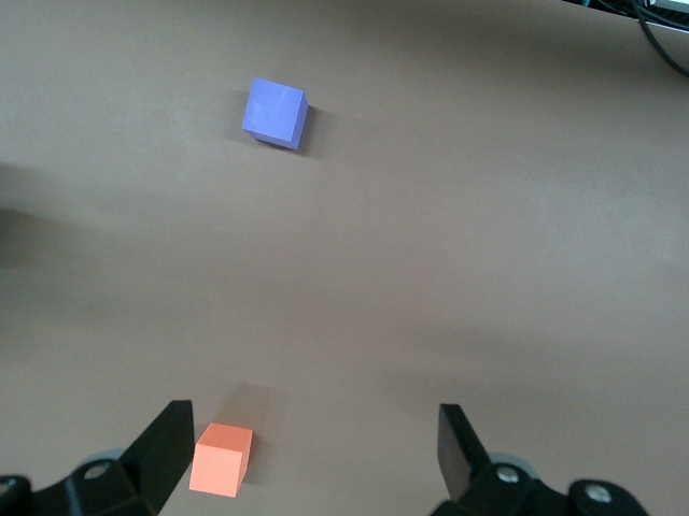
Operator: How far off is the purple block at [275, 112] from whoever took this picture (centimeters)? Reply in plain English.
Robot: The z-distance from the camera to the purple block at [275, 112] is 47.7 centimeters.
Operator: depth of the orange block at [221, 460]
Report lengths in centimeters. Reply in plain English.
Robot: The camera is separated from the orange block at [221, 460] by 52.6 centimeters.
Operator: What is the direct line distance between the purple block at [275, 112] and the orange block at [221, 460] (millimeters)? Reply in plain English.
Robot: The actual distance between the purple block at [275, 112] and the orange block at [221, 460] is close to 435 millimeters.
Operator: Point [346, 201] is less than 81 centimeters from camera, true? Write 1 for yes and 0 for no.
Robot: 1
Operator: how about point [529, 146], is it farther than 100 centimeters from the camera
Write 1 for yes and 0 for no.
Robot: 0
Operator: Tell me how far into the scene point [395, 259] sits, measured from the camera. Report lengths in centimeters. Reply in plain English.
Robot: The depth of point [395, 259] is 55.4 centimeters.
